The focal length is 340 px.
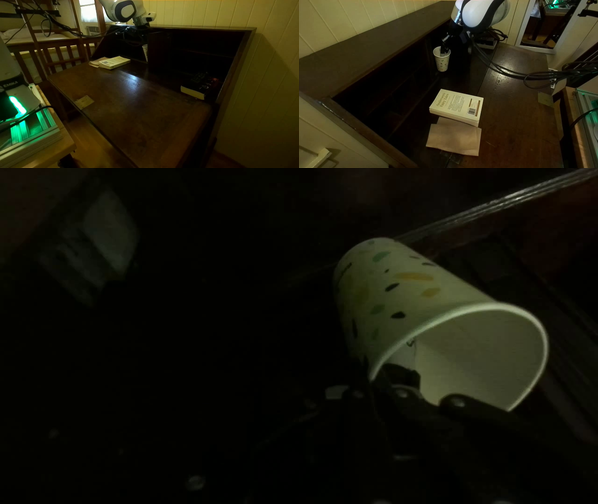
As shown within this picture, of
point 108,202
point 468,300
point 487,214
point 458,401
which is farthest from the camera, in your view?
point 487,214

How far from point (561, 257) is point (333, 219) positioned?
0.196 metres

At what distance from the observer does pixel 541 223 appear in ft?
0.833

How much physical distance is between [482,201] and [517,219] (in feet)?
0.107

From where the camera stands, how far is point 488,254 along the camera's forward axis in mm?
243

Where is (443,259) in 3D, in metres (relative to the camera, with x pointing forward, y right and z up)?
(0.257, 0.107, 0.059)

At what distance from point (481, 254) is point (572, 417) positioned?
5.14 inches

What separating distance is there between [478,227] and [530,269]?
50 mm

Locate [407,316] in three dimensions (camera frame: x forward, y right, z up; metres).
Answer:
(0.143, 0.044, 0.009)

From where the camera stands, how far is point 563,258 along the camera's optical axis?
28.1 centimetres

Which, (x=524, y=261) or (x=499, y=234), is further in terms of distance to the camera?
(x=499, y=234)

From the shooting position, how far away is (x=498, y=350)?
17.4 cm

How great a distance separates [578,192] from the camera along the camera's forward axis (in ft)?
0.781

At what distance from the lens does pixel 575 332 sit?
18.6 centimetres

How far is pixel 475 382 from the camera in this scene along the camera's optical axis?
0.620 ft

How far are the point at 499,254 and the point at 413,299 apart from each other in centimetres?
13.7

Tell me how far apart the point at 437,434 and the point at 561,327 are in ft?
0.489

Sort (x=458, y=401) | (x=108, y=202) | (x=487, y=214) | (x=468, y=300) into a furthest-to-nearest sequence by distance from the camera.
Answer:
(x=487, y=214)
(x=108, y=202)
(x=468, y=300)
(x=458, y=401)

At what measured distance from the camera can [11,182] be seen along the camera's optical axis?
0.657ft

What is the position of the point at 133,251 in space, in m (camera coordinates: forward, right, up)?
(0.240, -0.117, 0.061)

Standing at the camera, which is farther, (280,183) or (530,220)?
(530,220)

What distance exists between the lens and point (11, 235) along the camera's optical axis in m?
0.222
